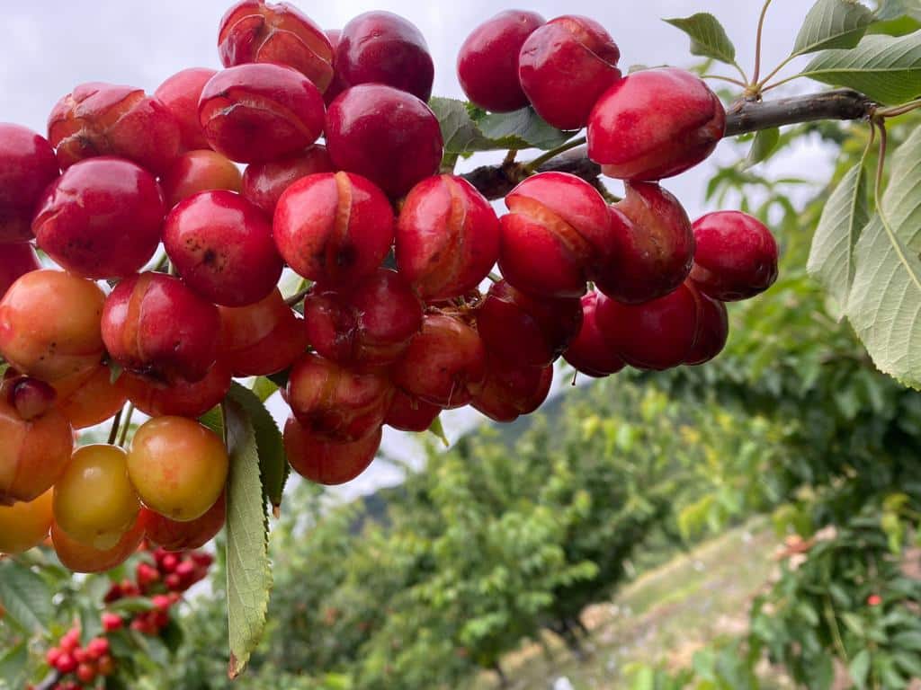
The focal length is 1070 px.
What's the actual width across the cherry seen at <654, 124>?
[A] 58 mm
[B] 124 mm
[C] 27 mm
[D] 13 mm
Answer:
C
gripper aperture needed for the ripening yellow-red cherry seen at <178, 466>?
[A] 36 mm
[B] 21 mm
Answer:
B
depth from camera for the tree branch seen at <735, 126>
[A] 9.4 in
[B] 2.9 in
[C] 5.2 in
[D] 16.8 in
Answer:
A
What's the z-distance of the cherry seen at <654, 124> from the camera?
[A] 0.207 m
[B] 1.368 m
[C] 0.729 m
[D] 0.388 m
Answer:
A
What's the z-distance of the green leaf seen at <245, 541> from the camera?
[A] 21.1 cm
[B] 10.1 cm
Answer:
A
